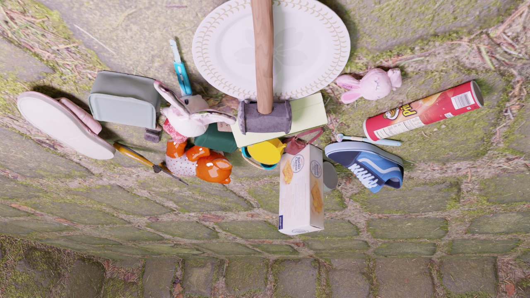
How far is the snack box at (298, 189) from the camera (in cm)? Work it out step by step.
Edge pixels: (308, 144), (308, 232)
Actual span across the view: about 21.9 cm
Span in the image = 232 - 144 = 88 px
Focal length: about 380 px
Depth = focal length * actual span / span in the image = 380 * 21.9 / 88 = 94.6 cm
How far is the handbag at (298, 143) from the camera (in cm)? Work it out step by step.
Edge pixels: (284, 149), (322, 133)
Actual span across the view: about 9.8 cm
Span in the image = sqrt((322 - 284)^2 + (149 - 133)^2) = 41 px
Depth = focal length * actual span / span in the image = 380 * 9.8 / 41 = 90.8 cm
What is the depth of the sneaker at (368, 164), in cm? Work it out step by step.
Edge pixels: (325, 146), (402, 182)
Actual span across the view: about 21.1 cm
Span in the image = sqrt((402 - 325)^2 + (182 - 146)^2) = 85 px
Depth = focal length * actual span / span in the image = 380 * 21.1 / 85 = 94.3 cm
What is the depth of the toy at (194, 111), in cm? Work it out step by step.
Edge pixels: (174, 140), (235, 118)
Actual span across the view: about 12.7 cm
Span in the image = sqrt((235 - 174)^2 + (140 - 118)^2) = 65 px
Depth = focal length * actual span / span in the image = 380 * 12.7 / 65 = 74.2 cm
